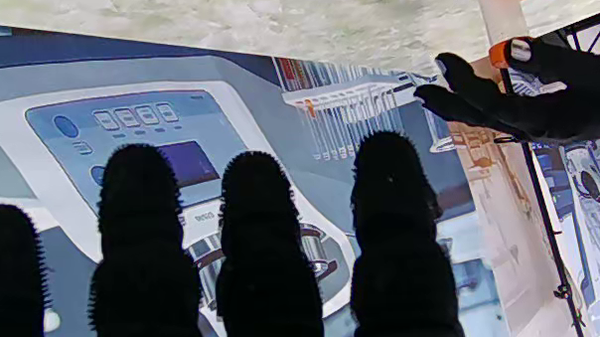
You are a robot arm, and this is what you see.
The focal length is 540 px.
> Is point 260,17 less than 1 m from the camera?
yes
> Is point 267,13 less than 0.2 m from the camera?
no
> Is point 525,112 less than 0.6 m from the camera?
yes
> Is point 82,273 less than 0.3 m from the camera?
no
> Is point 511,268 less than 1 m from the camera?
no
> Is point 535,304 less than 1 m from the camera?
no
